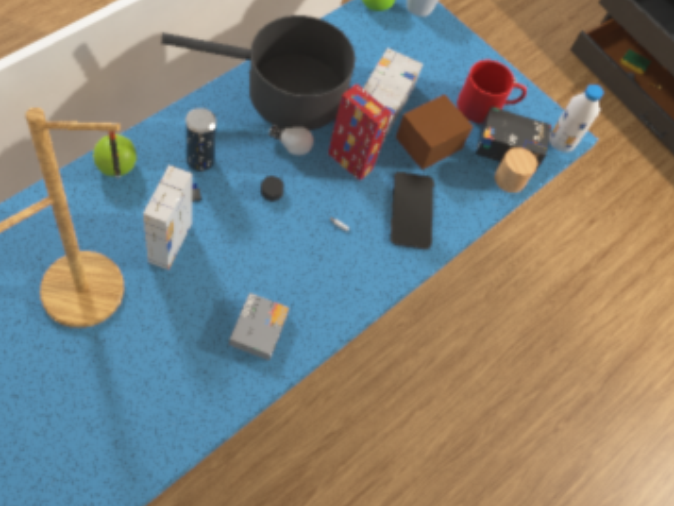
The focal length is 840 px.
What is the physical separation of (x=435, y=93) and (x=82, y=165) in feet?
2.353

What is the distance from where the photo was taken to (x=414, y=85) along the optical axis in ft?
5.552

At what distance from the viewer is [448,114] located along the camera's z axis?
1583 millimetres

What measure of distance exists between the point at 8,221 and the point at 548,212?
1.873 metres

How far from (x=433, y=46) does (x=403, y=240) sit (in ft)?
1.595

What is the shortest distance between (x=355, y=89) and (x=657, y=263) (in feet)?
4.883

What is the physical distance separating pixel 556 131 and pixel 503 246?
889 millimetres

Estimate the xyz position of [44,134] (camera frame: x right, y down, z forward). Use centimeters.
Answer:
(-35.3, -14.1, 98.1)

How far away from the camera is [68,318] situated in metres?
1.359

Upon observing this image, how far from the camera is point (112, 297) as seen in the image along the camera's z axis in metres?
1.386

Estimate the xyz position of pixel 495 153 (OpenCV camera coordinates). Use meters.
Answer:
(0.306, -0.192, 1.626)

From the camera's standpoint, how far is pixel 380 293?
4.851 ft

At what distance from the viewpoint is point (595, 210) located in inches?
103.26

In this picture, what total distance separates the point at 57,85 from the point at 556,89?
1804mm

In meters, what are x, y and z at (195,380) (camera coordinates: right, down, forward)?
(-0.229, 0.205, 1.359)

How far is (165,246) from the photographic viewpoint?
1363mm

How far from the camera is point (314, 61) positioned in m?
1.691

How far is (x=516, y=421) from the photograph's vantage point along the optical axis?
227.6cm
